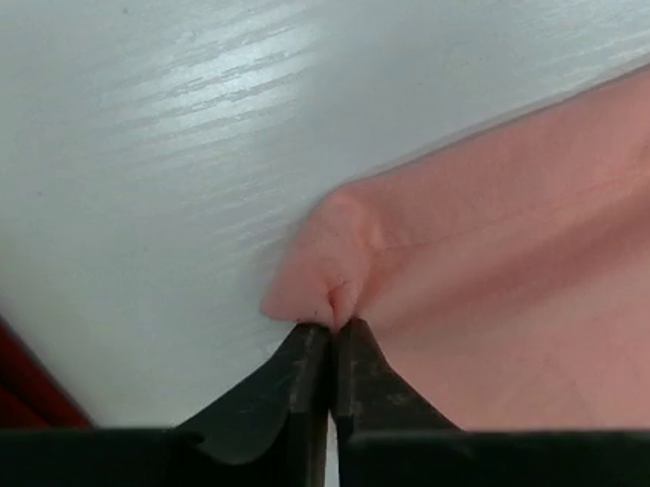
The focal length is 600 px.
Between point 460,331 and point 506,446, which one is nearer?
point 506,446

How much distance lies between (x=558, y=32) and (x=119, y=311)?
0.12 m

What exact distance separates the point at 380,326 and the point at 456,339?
0.02m

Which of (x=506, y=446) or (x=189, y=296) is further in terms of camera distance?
(x=189, y=296)

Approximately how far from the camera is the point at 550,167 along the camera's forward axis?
127 mm

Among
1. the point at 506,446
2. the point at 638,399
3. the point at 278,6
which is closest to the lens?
the point at 506,446

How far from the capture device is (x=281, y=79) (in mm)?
130

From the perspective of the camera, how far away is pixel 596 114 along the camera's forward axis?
0.12 metres

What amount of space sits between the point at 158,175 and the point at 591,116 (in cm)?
9.7

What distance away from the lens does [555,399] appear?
0.15 metres

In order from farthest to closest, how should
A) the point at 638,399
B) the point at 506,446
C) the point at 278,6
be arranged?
1. the point at 638,399
2. the point at 278,6
3. the point at 506,446

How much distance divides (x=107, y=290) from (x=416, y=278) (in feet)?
0.25

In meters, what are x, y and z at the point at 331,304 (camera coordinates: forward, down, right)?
(0.140, 0.014, 0.002)

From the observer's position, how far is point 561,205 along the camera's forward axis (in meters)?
0.13

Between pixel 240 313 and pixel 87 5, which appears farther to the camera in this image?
pixel 240 313

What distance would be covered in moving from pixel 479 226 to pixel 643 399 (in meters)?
0.07

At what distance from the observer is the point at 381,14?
124 millimetres

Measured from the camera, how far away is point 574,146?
0.12 meters

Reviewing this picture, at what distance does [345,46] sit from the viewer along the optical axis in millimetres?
127

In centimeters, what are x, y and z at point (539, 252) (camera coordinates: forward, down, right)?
(13.4, 0.2, 5.0)

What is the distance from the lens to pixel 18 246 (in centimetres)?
14.9

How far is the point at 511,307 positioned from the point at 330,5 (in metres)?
0.08

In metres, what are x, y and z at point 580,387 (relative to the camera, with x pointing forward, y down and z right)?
(0.147, 0.037, 0.065)
